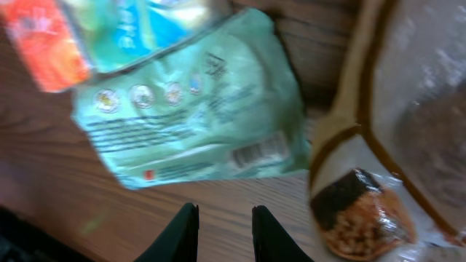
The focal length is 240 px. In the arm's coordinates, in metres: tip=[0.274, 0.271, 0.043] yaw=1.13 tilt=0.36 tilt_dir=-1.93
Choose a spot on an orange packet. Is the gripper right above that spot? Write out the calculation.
Orange packet: at (38, 28)
Spot straight below the gripper: (250, 176)
Error right in the image ≈ -0.118 m
Error up in the image ≈ 0.066 m
Image right, in the arm's axes = (cos(yaw), sin(yaw)) = (cos(1.13), sin(1.13)) = (0.427, 0.904)
Image up, in the arm's axes = (-sin(yaw), cos(yaw)) = (-0.904, 0.427)
Move = error right × image right + error up × image up = -0.118 × (0.427, 0.904) + 0.066 × (-0.904, 0.427) = (-0.110, -0.078) m
Target = tip + move = (0.274, 0.271) + (-0.110, -0.078) = (0.164, 0.193) m
Length of the move = √((-0.110)² + (-0.078)²) = 0.135 m
Lined up (within 0.02 m)? 0.135 ≥ 0.02, so no
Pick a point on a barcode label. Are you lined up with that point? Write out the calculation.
Barcode label: at (266, 152)
Spot straight below the gripper: (250, 176)
Error right in the image ≈ 0.006 m
Error up in the image ≈ 0.014 m
Image right, in the arm's axes = (cos(yaw), sin(yaw)) = (cos(1.13), sin(1.13)) = (0.427, 0.904)
Image up, in the arm's axes = (-sin(yaw), cos(yaw)) = (-0.904, 0.427)
Move = error right × image right + error up × image up = 0.006 × (0.427, 0.904) + 0.014 × (-0.904, 0.427) = (-0.010, 0.011) m
Target = tip + move = (0.274, 0.271) + (-0.010, 0.011) = (0.264, 0.282) m
Length of the move = √((-0.010)² + 0.011²) = 0.015 m
Lined up (within 0.02 m)? 0.015 < 0.02, so yes
